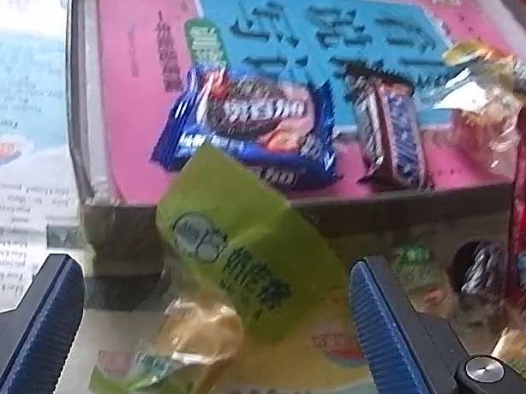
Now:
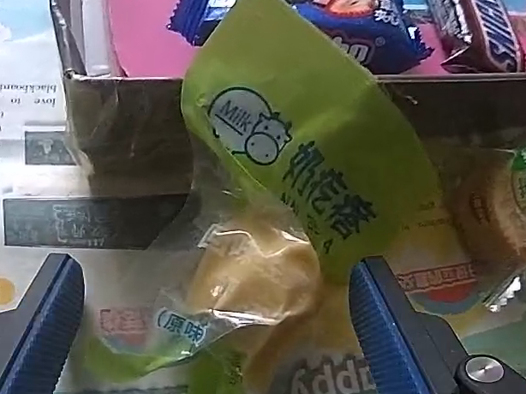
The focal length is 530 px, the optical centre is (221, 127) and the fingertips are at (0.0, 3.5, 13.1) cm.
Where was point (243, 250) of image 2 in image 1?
[192, 316]
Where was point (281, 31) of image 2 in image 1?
[224, 175]
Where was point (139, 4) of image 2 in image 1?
[131, 132]
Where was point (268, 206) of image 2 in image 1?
[211, 288]
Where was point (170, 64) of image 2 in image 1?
[151, 182]
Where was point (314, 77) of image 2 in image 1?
[245, 206]
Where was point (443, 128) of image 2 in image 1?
[361, 228]
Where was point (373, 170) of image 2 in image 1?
[290, 264]
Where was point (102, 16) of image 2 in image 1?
[103, 139]
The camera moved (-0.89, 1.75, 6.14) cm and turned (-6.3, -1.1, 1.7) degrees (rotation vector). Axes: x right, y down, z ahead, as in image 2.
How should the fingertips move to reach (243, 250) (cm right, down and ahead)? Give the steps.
Same point in image 1: (192, 316)
Lens distortion: too large to triangulate
Depth ≈ 10.6 cm
Right of the camera = (x - centre x) · depth / focal length = (243 - 221) · 10.6 / 530 = 0.4 cm
Down from the camera = (y - centre y) · depth / focal length = (250 - 127) · 10.6 / 530 = 2.5 cm
From the fingertips = (right, down, depth) - fingertips = (0.4, 2.5, 10.6) - (0.0, 3.5, 13.1) = (0.4, -1.0, -2.5) cm
Between the fingers? maybe
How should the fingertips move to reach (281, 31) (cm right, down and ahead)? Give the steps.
Same point in image 1: (224, 175)
Lens distortion: small
Corrected for the turn = (224, 175) rotated by (6.3, 1.1, -1.7) degrees = (235, 116)
Shift in y = 116 - 31 = 85 px
Pixels from centre = 116 - 127 = -11 px
Depth = (focal length · move down - pixels from centre · move ahead) / shift = (530 · 1.75 - (-11) · 6.14) / 85 = (927.5 - (-67.54)) / 85 = 995.04 / 85 = 11.7 cm
Right of the camera = (x - centre x) · depth / focal length = (281 - 221) · 11.7 / 530 = 1.3 cm
Down from the camera = (y - centre y) · depth / focal length = (31 - 127) · 11.7 / 530 = -2.1 cm
From the fingertips = (right, down, depth) - fingertips = (1.3, -2.1, 11.7) - (0.0, 3.5, 13.1) = (1.3, -5.6, -1.4) cm
Between the fingers? no
